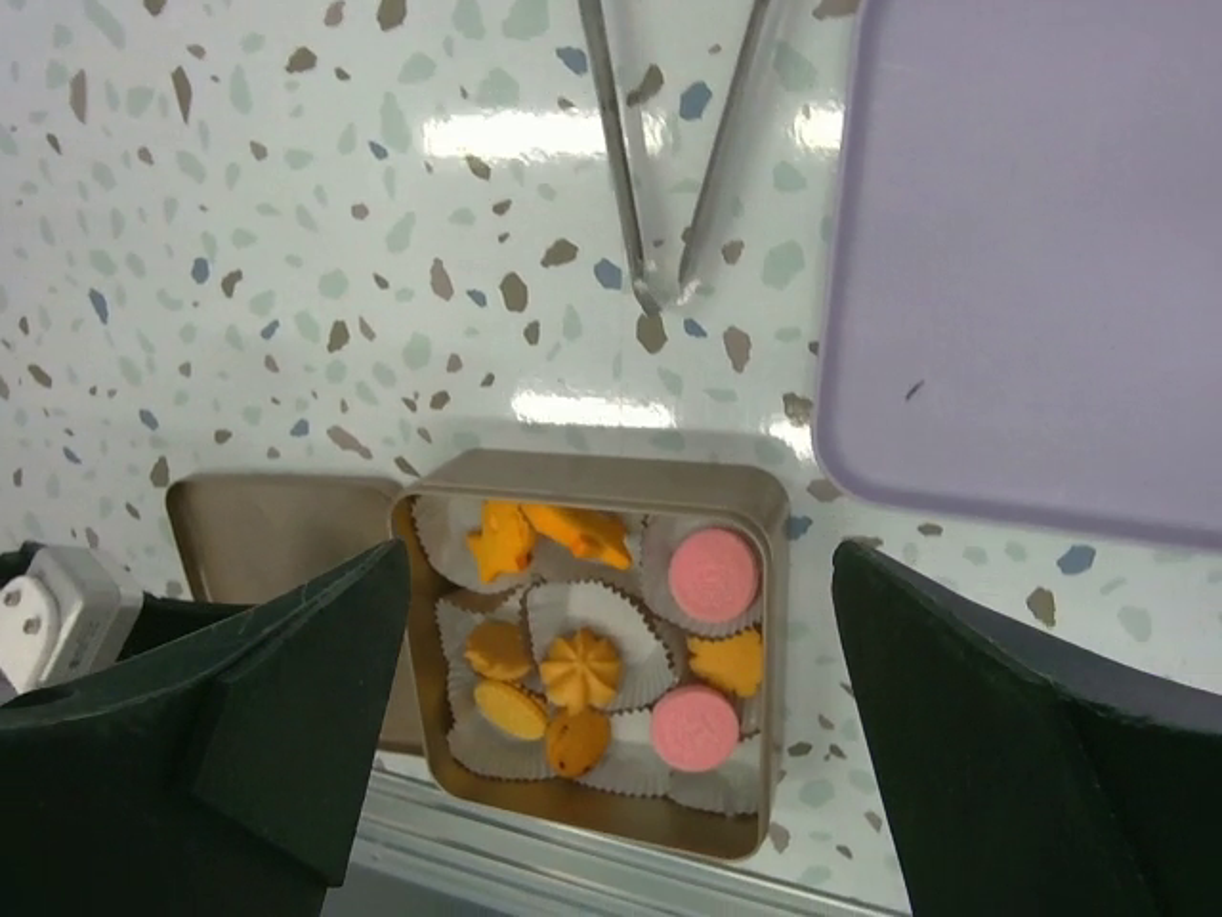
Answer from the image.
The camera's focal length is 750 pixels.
Query: Do you know how wide the pink cookie at column 694, row 726 is?
Result: 4.3 centimetres
Query: which of the purple tray at column 1024, row 329 and the pink cookie at column 694, row 726 does the camera see from farther away
Result: the pink cookie
